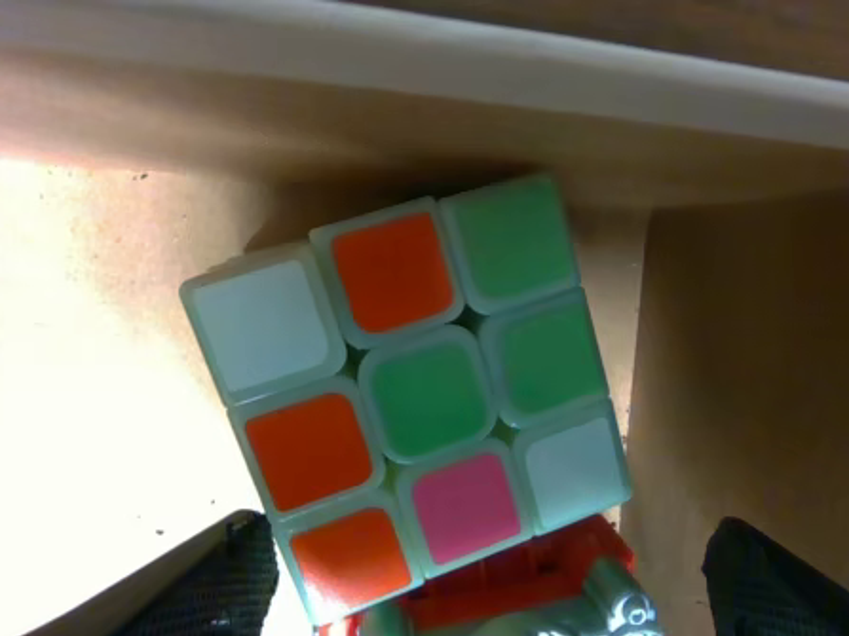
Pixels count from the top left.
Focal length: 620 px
**What's the horizontal offset of the cube at [259, 312] from the tool tip in this view?**
Left: 0.031 m

**how far up or down should you move the gripper, in its own frame, to line up on the cube at [259, 312]?**
Up: 0.039 m

